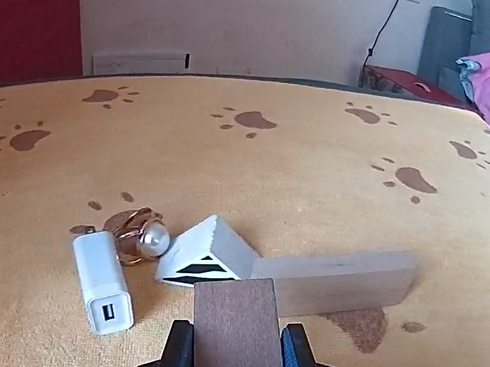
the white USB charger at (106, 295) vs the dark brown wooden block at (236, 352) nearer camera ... The dark brown wooden block
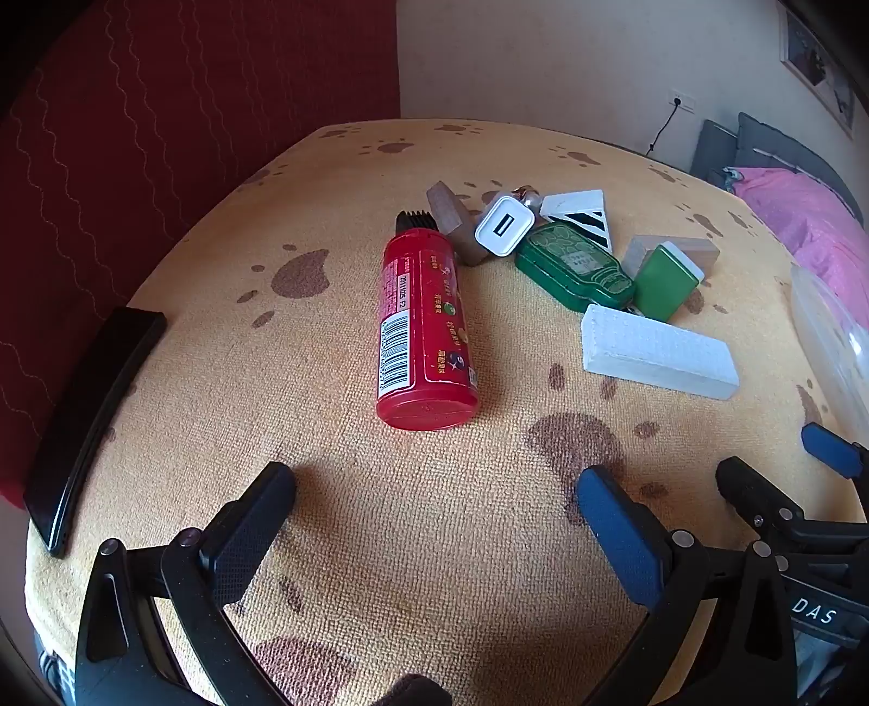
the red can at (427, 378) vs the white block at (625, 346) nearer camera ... The red can
